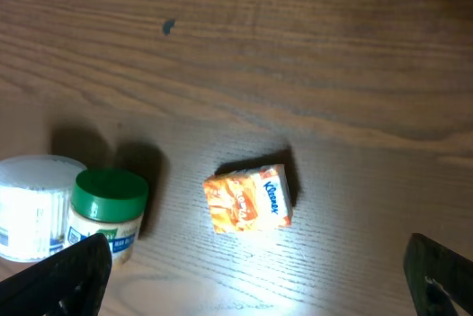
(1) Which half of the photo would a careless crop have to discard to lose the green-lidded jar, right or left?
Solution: left
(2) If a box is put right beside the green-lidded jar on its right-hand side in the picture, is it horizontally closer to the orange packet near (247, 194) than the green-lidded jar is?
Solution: yes
